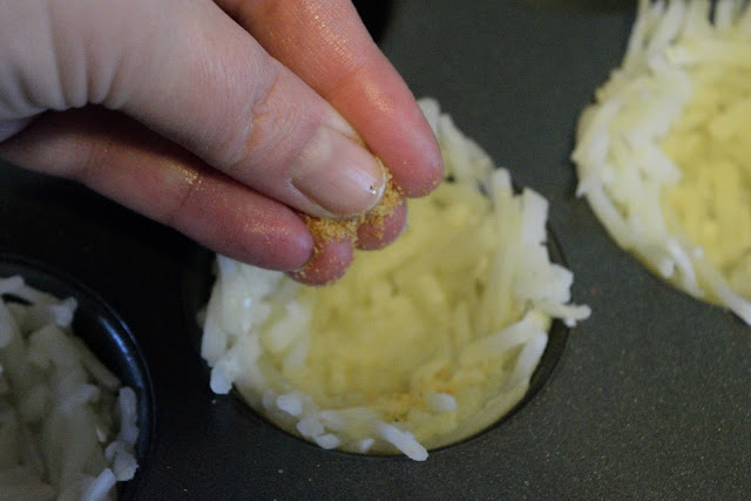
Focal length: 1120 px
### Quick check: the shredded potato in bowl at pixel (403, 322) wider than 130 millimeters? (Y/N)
N

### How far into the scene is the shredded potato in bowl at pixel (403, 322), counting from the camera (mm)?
222 millimeters

